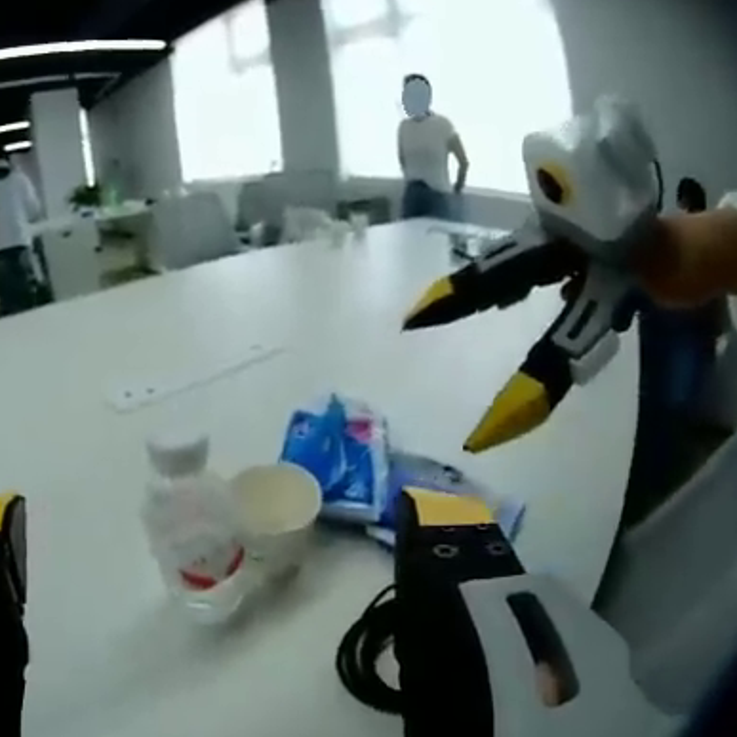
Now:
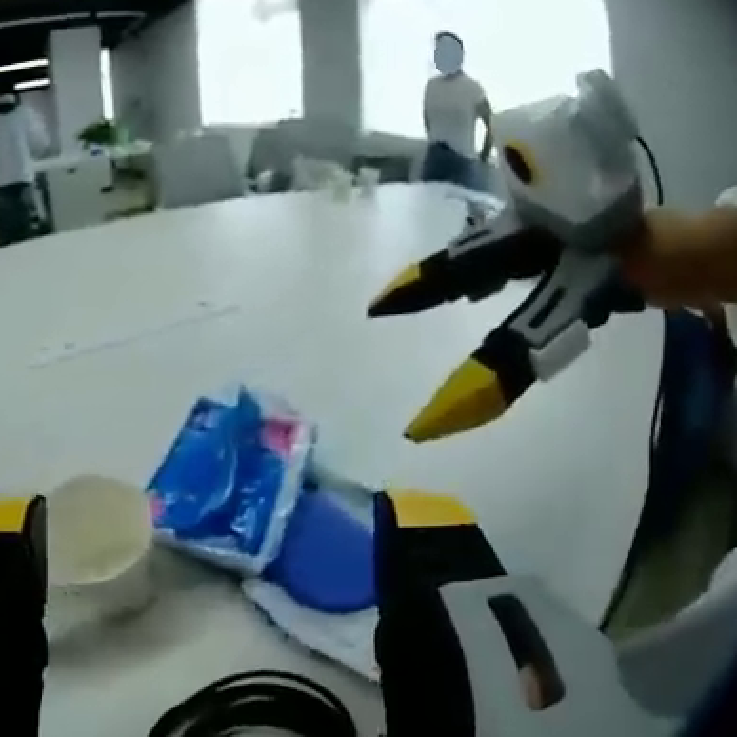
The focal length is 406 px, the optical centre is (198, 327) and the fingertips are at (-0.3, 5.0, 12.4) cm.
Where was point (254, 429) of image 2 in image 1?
[344, 426]
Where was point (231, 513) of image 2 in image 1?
[345, 484]
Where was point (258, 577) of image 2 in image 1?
[376, 524]
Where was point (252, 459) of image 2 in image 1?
[349, 447]
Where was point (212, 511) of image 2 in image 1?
[336, 482]
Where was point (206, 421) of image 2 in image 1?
[303, 428]
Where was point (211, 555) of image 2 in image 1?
[340, 514]
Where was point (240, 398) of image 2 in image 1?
[331, 404]
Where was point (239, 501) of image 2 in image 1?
[348, 476]
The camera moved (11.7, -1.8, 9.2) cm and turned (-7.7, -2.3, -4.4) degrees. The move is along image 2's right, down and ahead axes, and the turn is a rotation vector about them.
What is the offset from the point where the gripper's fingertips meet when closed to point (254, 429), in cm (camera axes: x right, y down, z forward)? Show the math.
Match in image 1: (344, 426)
Lens distortion: too large to triangulate
Depth ≈ 30.5 cm
Right of the camera ≈ 4.3 cm
Down from the camera ≈ 7.9 cm
From the fingertips = (right, down, depth) - fingertips = (4.3, 7.9, 30.5) - (-0.3, 5.0, 12.4) = (4.6, 2.9, 18.1) cm
Between the fingers? no
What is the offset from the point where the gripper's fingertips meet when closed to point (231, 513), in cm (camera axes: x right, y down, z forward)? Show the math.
Match in image 1: (345, 484)
Lens distortion: too large to triangulate
Depth ≈ 25.3 cm
Right of the camera ≈ 2.2 cm
Down from the camera ≈ 12.5 cm
From the fingertips = (right, down, depth) - fingertips = (2.2, 12.5, 25.3) - (-0.3, 5.0, 12.4) = (2.5, 7.5, 12.9) cm
Between the fingers? no
